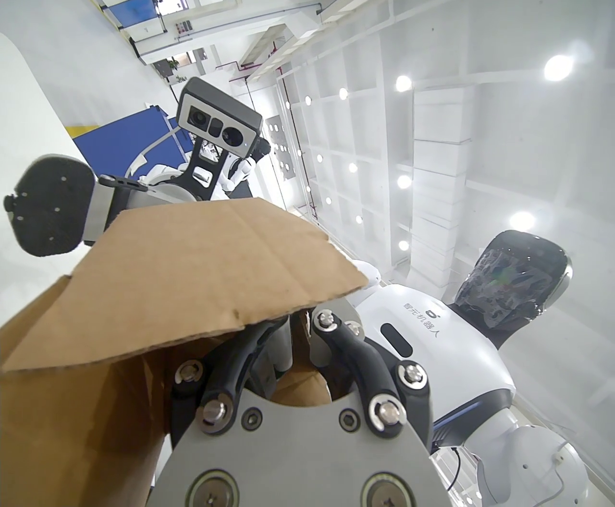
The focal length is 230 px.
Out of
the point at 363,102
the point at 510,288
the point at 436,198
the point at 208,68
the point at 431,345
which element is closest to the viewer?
the point at 431,345

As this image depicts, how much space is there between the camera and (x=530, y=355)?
3.954 meters

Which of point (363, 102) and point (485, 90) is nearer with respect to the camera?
point (485, 90)

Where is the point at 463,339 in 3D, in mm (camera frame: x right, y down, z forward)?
(272, 131, 369)

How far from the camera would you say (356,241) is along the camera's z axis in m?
7.416

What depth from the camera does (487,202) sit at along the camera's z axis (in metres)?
3.906

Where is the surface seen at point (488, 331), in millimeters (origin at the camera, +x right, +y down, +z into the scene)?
(396, 151, 461)

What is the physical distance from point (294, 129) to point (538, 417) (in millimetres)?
9661

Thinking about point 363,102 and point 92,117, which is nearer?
point 92,117

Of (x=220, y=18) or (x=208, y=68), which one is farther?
(x=208, y=68)

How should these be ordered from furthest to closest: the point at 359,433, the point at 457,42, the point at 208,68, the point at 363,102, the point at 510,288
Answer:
the point at 208,68 → the point at 363,102 → the point at 457,42 → the point at 510,288 → the point at 359,433

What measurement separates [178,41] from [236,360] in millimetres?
7368

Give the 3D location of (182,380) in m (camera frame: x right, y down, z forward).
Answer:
(-0.037, 0.038, 0.070)

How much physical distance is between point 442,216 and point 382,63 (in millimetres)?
3190

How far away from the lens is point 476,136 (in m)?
3.649

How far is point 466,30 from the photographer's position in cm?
301.6

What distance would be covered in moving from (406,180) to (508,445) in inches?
224.62

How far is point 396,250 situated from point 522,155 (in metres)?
3.235

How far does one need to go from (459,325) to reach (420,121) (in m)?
5.029

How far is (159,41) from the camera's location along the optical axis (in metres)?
4.715

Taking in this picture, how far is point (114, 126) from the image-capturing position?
44.84 inches

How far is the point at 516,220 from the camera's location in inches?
141.86

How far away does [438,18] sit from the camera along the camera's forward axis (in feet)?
10.667
